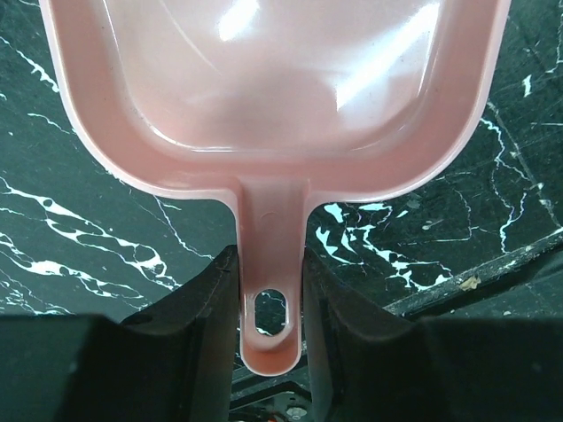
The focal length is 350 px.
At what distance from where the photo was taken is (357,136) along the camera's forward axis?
147mm

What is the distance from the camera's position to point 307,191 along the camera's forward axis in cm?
12.9

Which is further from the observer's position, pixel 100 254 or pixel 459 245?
pixel 100 254

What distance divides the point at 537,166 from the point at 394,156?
0.081m

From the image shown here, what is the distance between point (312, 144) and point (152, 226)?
0.111 meters

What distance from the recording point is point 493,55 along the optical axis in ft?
0.359

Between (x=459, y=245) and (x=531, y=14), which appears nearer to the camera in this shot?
(x=531, y=14)

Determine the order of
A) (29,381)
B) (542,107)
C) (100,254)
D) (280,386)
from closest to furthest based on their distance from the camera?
(29,381)
(542,107)
(100,254)
(280,386)

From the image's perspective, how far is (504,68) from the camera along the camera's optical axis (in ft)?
0.454

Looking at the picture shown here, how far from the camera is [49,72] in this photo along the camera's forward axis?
0.151 metres

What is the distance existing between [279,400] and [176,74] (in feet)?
1.006

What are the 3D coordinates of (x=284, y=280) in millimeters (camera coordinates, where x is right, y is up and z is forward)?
(1, -28, 141)

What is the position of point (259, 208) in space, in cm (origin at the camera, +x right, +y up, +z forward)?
(-0.9, 0.1, 13.3)

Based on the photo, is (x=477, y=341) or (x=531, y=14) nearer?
(x=477, y=341)

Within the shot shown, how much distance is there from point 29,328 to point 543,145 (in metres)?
0.194

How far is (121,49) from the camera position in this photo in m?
0.135

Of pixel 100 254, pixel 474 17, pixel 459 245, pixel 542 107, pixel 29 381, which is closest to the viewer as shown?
pixel 29 381

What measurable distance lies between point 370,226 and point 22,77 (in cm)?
18.4

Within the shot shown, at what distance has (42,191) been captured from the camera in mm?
193

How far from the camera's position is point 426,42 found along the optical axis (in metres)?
0.129

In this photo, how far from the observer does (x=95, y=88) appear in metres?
0.125

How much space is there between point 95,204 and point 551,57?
0.744ft

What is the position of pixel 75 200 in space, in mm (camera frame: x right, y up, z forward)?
(-118, 6, 196)
